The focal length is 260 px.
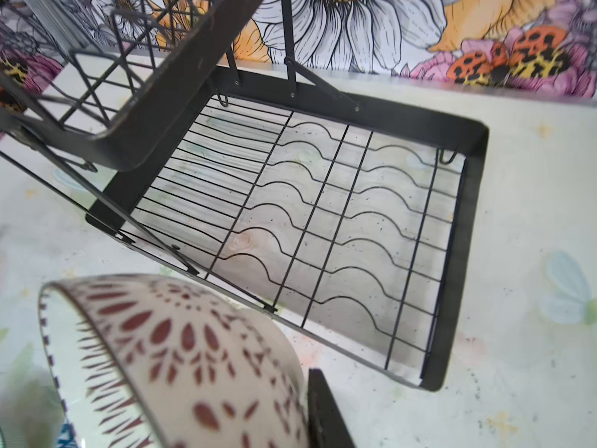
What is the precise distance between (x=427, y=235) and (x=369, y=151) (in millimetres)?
129

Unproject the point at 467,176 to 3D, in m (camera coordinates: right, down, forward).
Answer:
(0.202, -0.053, 0.324)

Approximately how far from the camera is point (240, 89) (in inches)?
16.45

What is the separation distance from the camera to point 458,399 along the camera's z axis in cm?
25.7

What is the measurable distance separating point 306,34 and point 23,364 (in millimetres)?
614

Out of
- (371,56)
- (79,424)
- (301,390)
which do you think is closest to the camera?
(301,390)

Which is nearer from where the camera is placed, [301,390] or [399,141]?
[301,390]

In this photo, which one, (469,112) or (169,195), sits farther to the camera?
(469,112)

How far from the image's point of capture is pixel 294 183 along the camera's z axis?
1.153ft

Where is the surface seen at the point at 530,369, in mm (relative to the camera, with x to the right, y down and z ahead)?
(233, 137, 264)

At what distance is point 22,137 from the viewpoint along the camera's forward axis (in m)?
0.107

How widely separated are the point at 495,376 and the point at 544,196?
225mm

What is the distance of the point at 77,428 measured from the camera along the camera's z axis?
99 millimetres

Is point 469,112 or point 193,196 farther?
point 469,112

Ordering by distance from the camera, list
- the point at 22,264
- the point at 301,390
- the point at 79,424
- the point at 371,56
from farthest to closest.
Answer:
the point at 371,56
the point at 22,264
the point at 79,424
the point at 301,390

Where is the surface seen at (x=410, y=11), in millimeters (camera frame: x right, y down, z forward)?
(164, -291, 402)

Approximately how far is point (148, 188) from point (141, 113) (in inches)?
12.35

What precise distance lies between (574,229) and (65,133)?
1.561ft

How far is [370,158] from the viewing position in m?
0.355

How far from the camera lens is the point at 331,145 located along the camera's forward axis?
369 mm

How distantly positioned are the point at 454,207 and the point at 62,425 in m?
0.507

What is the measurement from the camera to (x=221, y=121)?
0.428 meters

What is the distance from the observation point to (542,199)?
1.124 ft
